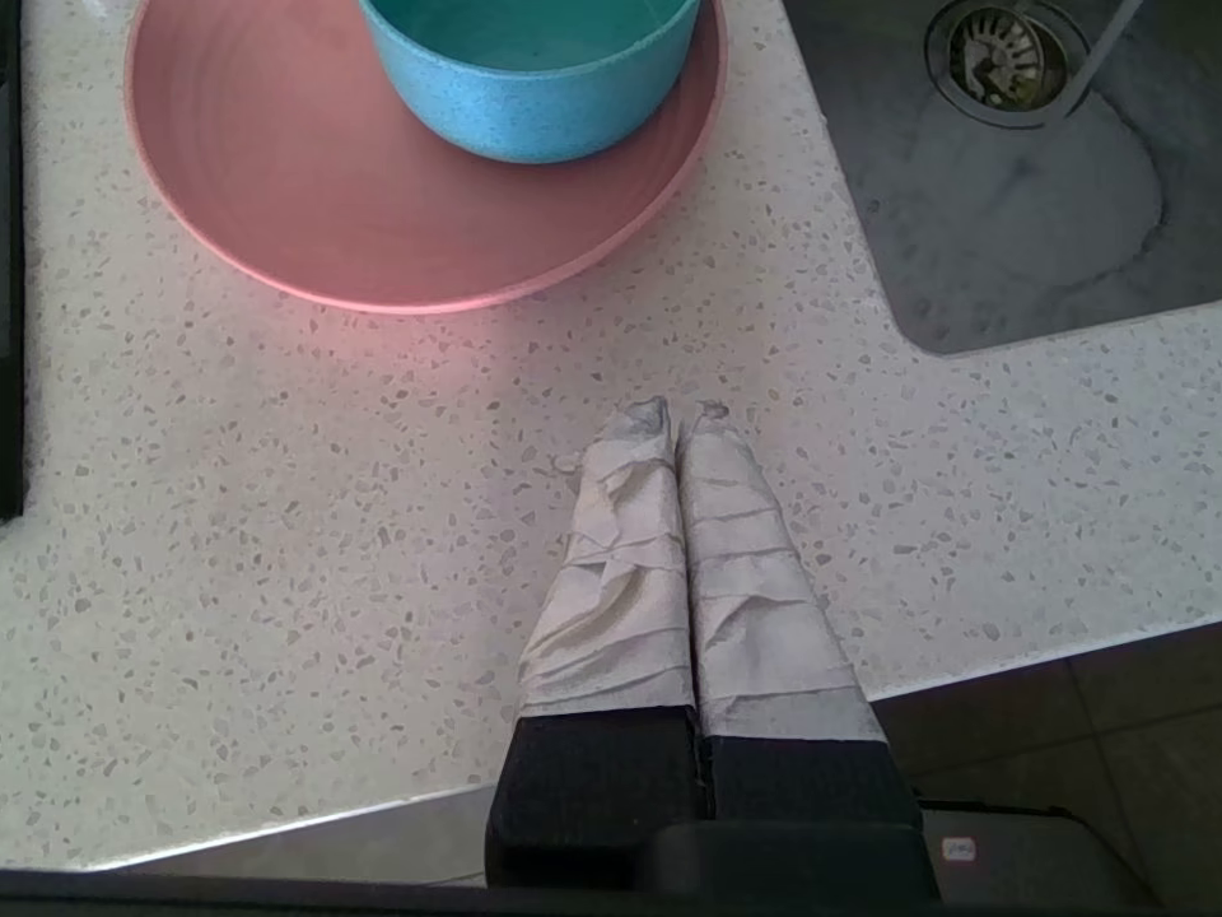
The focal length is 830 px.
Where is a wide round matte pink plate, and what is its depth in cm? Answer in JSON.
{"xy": [376, 220], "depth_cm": 28.7}
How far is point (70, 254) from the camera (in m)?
0.293
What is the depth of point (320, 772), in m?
0.244
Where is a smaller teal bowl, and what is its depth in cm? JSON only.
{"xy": [535, 78], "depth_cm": 25.0}
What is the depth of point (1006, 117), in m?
0.318
